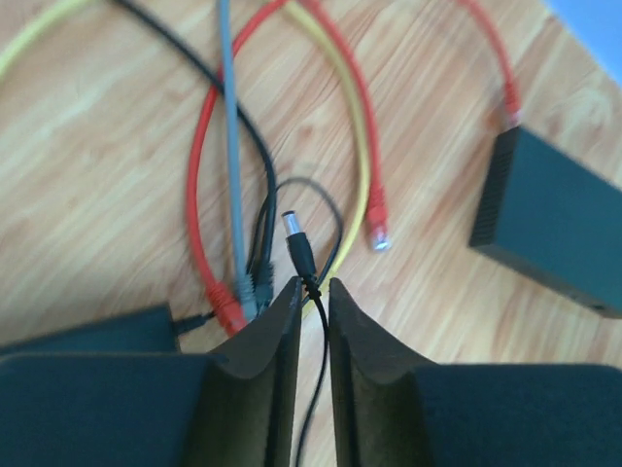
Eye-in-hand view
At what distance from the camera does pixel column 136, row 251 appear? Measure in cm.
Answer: ~20.9cm
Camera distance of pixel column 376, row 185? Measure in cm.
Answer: ~25.2cm
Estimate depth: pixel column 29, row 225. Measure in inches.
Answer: ~7.6in
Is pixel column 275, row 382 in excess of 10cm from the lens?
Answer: no
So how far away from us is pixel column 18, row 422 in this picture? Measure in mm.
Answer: ~30mm
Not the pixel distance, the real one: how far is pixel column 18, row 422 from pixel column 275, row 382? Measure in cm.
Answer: ~3.9cm
